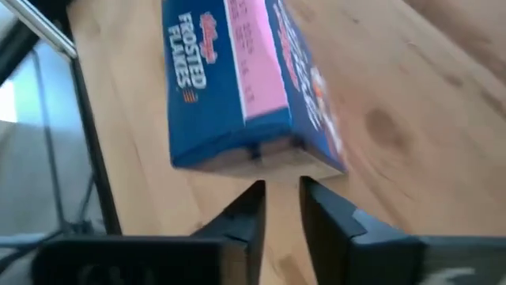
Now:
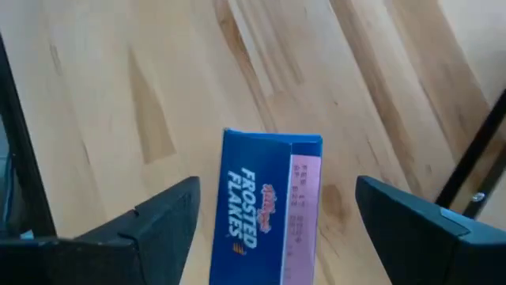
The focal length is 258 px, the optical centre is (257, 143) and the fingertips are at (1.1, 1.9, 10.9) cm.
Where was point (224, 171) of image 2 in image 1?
[166, 31]
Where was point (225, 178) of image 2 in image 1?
[167, 37]
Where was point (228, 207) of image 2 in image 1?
[173, 61]
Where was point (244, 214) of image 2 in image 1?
[188, 57]
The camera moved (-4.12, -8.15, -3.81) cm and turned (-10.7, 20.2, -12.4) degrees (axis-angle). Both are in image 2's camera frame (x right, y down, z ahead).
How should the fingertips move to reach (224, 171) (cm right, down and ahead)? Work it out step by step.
Match in image 1: (166, 31)
Lens distortion: small
With the camera's turn undone = (166, 31) rotated by (10.7, -20.2, 12.4) degrees = (67, -102)
Parallax in y = -102 - 171 = -273 px
Pixels from centre = -102 - 143 = -245 px
Depth = (focal length × move down - pixels from centre × move ahead) / parallax = (258 × (-8.15) - (-245) × (-3.81)) / (-273) = (-2102.7 - 933.45) / (-273) = -3036.15 / (-273) = 11.1 cm
Right of the camera = (x - centre x) × depth / focal length = (224 - 257) × 11.1 / 258 = -1.4 cm
Down from the camera = (y - centre y) × depth / focal length = (171 - 143) × 11.1 / 258 = 1.2 cm
From the fingertips = (right, down, depth) - fingertips = (-1.4, 1.2, 11.1) - (1.1, 1.9, 10.9) = (-2.5, -0.7, 0.2) cm
Would the fingertips close on that exact spot? maybe
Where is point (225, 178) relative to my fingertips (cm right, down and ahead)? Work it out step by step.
Match in image 1: (167, 37)
Lens distortion: small
With the camera's turn undone = (167, 37) rotated by (10.7, -20.2, 12.4) degrees = (68, -93)
Parallax in y = -93 - 178 = -271 px
Pixels from centre = -93 - 143 = -236 px
Depth = (focal length × move down - pixels from centre × move ahead) / parallax = (258 × (-8.15) - (-236) × (-3.81)) / (-271) = (-2102.7 - 899.16) / (-271) = -3001.86 / (-271) = 11.1 cm
Right of the camera = (x - centre x) × depth / focal length = (225 - 257) × 11.1 / 258 = -1.4 cm
Down from the camera = (y - centre y) × depth / focal length = (178 - 143) × 11.1 / 258 = 1.5 cm
From the fingertips = (right, down, depth) - fingertips = (-1.4, 1.5, 11.1) - (1.1, 1.9, 10.9) = (-2.5, -0.4, 0.2) cm
Would the fingertips close on that exact spot? maybe
